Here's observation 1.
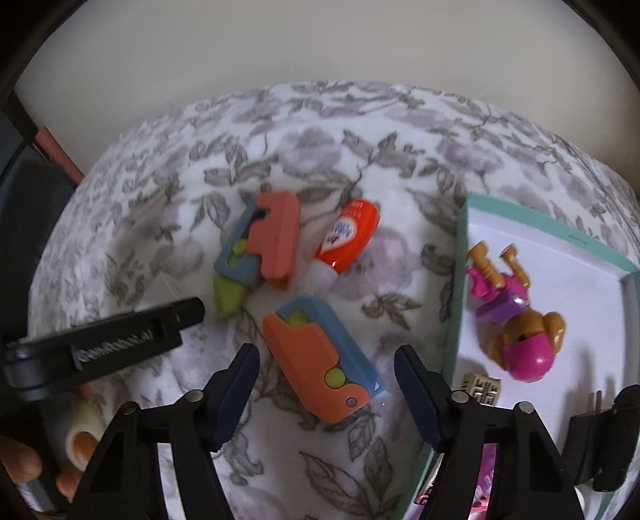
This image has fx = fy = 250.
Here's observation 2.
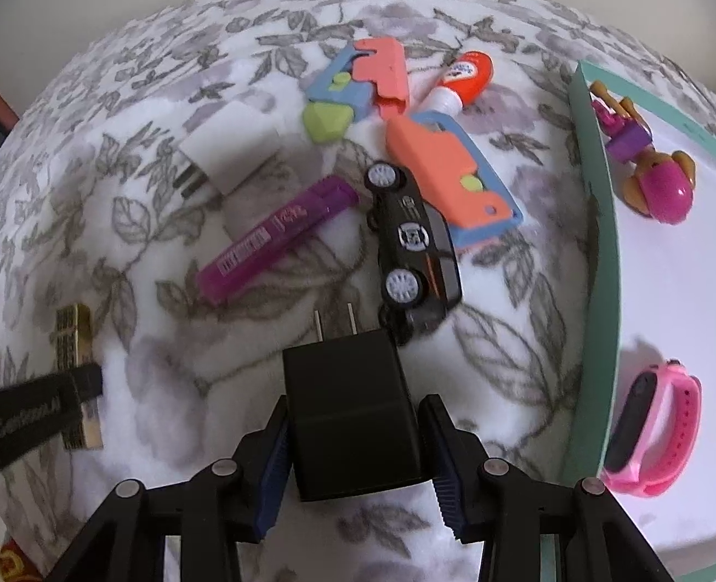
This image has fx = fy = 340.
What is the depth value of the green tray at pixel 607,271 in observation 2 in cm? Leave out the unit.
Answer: 10.9
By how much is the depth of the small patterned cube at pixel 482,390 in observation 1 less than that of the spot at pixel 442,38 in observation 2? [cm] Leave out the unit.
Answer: 9.9
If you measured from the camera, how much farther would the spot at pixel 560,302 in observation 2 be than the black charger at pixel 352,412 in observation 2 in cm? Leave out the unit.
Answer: 3.2
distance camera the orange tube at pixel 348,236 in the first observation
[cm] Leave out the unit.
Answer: 14.7
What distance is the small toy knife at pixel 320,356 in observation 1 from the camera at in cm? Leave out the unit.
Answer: 12.3
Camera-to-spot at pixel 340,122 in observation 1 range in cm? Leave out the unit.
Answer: 22.0
